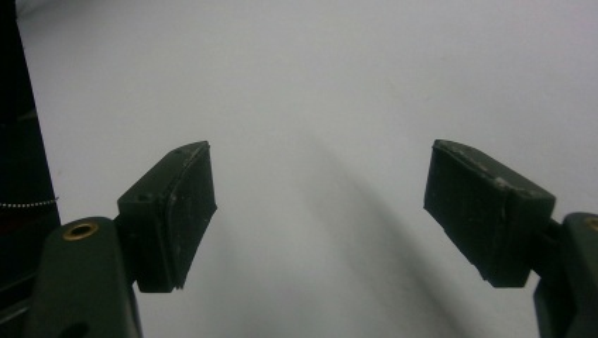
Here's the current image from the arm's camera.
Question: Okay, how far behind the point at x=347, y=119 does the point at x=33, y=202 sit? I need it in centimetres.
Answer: Roughly 3.6 cm.

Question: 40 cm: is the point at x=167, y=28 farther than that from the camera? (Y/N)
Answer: N.

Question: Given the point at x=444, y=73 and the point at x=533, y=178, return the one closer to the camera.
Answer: The point at x=533, y=178.

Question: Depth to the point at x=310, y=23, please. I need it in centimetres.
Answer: Roughly 20.5 cm.

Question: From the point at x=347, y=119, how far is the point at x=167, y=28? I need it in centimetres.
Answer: Roughly 17.7 cm.

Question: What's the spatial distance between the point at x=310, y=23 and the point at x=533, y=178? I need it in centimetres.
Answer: Roughly 15.6 cm.

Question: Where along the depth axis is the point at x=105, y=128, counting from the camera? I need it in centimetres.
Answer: Roughly 20.9 cm.

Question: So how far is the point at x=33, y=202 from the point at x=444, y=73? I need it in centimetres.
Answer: Roughly 26.3 cm.

